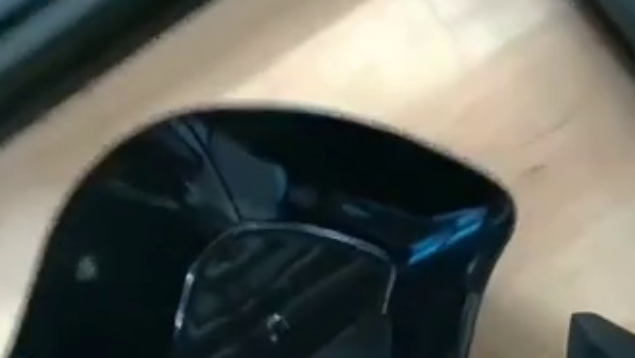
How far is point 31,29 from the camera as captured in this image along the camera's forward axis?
174 millimetres

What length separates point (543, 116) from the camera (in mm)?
140

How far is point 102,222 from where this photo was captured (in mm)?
138

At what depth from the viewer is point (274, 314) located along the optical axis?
126 mm

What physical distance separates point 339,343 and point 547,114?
0.263 ft

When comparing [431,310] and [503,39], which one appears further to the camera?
[503,39]

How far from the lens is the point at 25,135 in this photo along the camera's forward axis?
0.625ft

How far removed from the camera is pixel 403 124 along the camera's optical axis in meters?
0.152

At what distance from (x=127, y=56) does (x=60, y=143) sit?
30mm

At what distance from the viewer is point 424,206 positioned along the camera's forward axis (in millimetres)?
121

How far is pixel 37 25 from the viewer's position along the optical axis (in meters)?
0.174

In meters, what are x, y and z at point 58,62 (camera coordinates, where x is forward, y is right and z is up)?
(0.176, -0.064, 0.029)

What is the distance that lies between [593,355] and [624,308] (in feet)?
0.146

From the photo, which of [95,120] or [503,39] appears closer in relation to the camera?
[503,39]

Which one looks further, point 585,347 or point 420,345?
point 420,345

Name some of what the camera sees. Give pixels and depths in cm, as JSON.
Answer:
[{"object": "rounded mini plate", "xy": [216, 295], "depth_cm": 13.3}]

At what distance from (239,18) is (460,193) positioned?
0.285 feet

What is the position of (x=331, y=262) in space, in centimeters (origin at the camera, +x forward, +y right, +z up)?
(12.5, 0.3, -1.7)
